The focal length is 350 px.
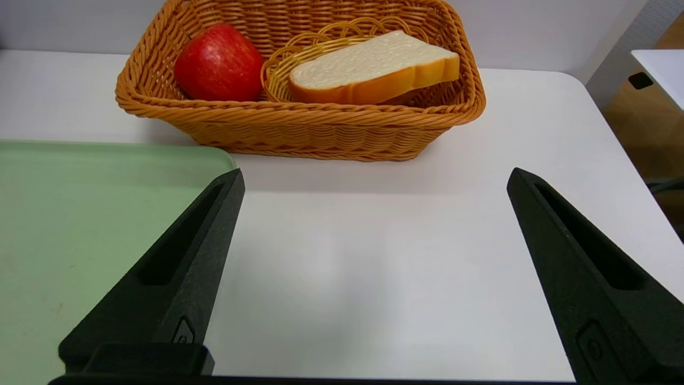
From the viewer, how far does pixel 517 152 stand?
0.377 m

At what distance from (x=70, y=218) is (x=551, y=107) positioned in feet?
1.710

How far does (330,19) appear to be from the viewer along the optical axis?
38.1cm

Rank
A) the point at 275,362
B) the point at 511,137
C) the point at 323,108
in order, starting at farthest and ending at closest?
the point at 511,137 > the point at 323,108 > the point at 275,362

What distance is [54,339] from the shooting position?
23.7 cm

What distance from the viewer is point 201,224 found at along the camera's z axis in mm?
98

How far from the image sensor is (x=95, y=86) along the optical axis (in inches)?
16.03

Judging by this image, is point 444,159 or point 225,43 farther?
point 444,159

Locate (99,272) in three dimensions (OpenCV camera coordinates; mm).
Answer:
(-191, 58, 268)

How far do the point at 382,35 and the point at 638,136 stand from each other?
172.3cm

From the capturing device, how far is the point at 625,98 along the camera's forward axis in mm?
1656

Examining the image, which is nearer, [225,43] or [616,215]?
[225,43]

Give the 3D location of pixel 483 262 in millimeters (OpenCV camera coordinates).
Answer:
(117, 55, 293)

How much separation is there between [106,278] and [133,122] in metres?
0.185

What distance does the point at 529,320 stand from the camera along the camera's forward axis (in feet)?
0.867

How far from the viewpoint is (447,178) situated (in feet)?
1.146

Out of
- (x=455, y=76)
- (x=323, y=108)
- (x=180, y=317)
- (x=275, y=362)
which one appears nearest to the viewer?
(x=180, y=317)

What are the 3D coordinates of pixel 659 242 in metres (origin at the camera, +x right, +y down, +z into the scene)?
(0.287, 0.041, 0.314)

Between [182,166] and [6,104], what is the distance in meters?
0.234

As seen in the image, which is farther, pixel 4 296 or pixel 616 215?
pixel 616 215

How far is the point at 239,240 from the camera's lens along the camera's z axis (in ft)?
0.969

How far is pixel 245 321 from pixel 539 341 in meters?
0.217

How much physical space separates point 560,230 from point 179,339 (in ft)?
0.323
